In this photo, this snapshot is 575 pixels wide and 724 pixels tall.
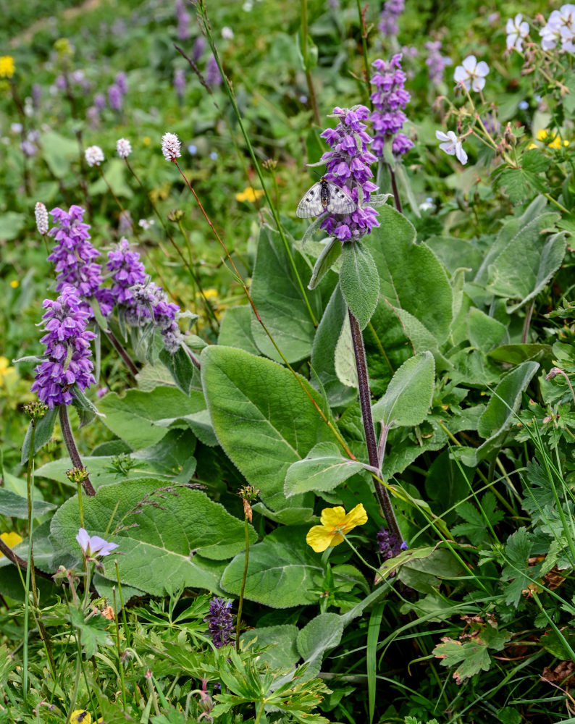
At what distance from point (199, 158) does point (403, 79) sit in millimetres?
2949

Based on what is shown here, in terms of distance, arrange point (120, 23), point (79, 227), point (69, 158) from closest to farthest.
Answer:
point (79, 227) → point (69, 158) → point (120, 23)

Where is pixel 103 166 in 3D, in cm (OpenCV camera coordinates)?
(-144, -153, 538)

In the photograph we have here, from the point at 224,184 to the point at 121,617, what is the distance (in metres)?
3.35

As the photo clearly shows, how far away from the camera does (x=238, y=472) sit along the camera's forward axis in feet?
7.81

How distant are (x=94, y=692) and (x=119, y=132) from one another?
4.71 metres

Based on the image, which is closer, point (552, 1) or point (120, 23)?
point (552, 1)

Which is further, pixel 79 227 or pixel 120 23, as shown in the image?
pixel 120 23

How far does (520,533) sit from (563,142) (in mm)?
1515

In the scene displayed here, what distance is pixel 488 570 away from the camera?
184 cm

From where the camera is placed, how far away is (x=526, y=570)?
169 centimetres

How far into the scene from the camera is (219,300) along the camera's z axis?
3457 mm

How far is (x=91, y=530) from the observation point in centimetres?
205

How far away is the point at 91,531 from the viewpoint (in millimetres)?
2055

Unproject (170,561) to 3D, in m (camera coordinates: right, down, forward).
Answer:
(-0.36, 0.61, 2.09)

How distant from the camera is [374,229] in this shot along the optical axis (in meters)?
2.44

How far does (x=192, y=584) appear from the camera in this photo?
2.02 m

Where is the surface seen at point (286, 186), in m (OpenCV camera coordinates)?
(-0.01, -1.06, 4.17)

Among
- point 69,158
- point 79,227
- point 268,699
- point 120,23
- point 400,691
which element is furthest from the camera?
point 120,23

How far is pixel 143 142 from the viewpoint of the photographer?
5301mm

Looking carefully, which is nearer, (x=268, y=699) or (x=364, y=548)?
(x=268, y=699)

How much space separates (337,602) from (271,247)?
4.17ft

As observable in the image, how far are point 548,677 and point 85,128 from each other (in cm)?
627
